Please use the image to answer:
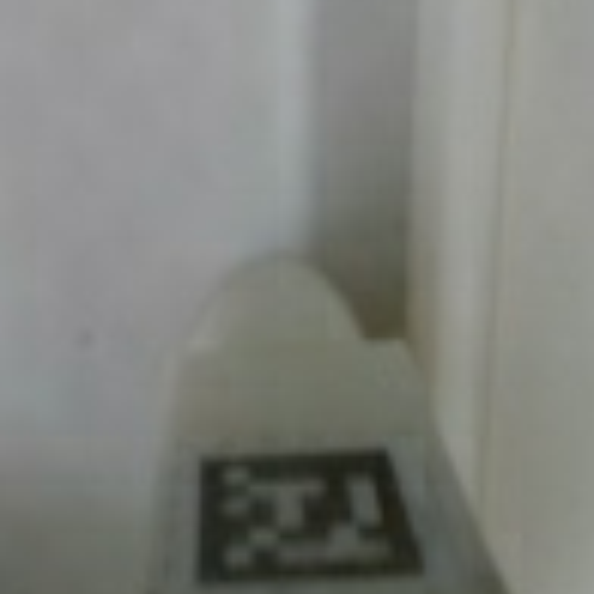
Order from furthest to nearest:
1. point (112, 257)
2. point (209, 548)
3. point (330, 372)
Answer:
point (112, 257) → point (330, 372) → point (209, 548)

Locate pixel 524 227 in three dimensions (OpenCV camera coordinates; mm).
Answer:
(29, -5, 127)

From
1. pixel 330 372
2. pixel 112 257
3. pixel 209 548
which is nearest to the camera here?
pixel 209 548

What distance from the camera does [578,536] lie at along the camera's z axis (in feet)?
0.434

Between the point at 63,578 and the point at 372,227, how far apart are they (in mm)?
59

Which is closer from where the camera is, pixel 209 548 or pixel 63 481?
pixel 209 548

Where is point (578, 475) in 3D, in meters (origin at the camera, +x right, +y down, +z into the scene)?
(0.038, 0.014, 0.131)

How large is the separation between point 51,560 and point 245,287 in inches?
1.62

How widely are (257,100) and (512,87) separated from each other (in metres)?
0.040

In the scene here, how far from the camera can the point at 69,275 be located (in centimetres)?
14.8

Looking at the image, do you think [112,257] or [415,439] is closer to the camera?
[415,439]

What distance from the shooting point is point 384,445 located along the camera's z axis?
0.102 metres

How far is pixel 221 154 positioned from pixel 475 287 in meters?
0.042

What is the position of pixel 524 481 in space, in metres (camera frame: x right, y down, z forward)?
(0.031, 0.014, 0.131)

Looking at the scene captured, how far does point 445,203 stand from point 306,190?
0.029 meters

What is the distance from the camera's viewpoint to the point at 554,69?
0.409 feet

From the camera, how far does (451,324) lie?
0.127 m

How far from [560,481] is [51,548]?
7.9 cm

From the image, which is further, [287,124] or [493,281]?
[287,124]

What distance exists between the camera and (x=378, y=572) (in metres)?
0.083

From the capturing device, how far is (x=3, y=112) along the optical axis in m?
0.144

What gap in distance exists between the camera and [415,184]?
149 mm

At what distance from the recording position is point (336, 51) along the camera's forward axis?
0.485ft
